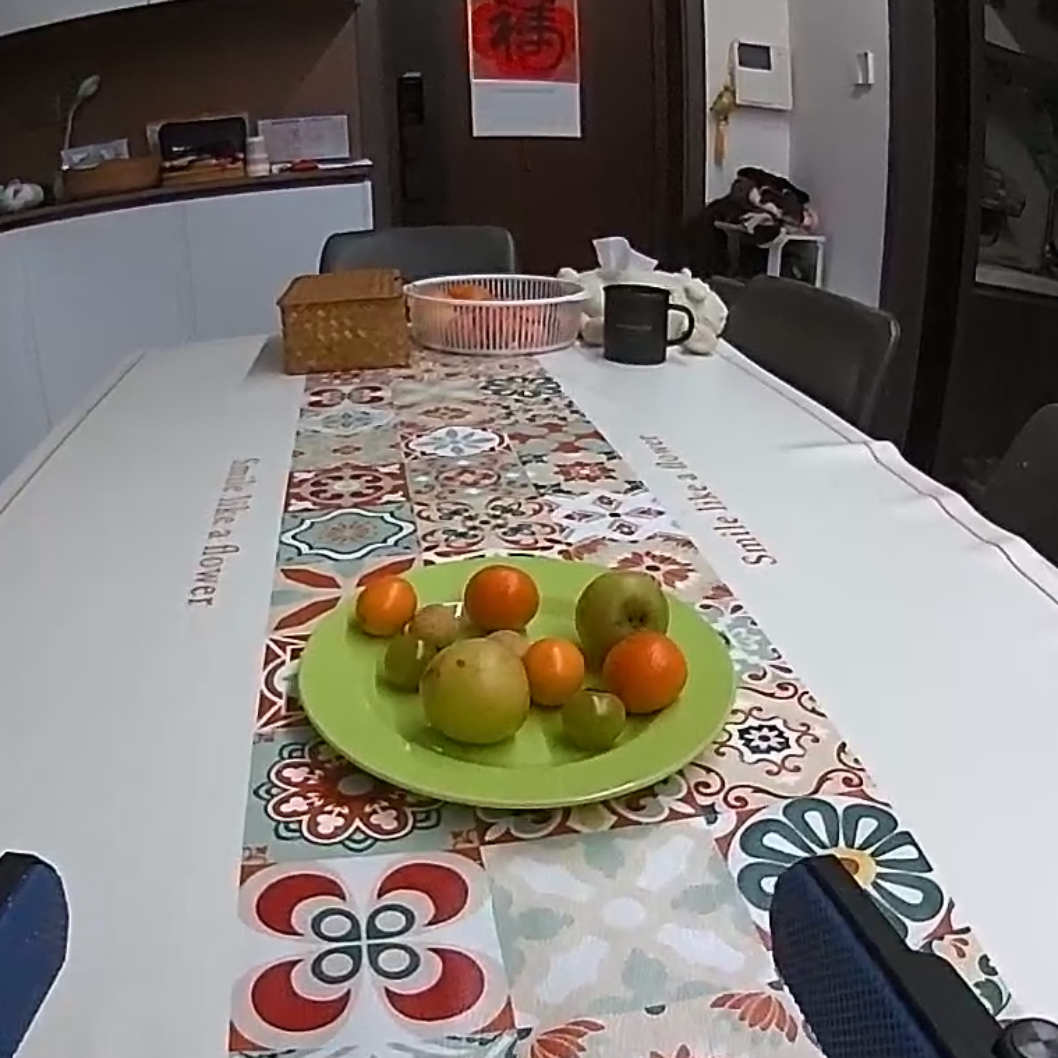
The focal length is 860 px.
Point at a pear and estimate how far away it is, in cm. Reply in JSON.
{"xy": [474, 690], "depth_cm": 37.6}
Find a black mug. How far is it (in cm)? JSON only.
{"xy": [639, 321], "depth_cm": 102.2}
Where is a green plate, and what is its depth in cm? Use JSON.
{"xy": [653, 753], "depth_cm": 36.9}
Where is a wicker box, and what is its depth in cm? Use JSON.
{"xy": [346, 321], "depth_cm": 102.1}
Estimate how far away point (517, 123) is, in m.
2.26
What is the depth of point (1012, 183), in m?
2.09
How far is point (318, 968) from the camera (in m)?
0.30
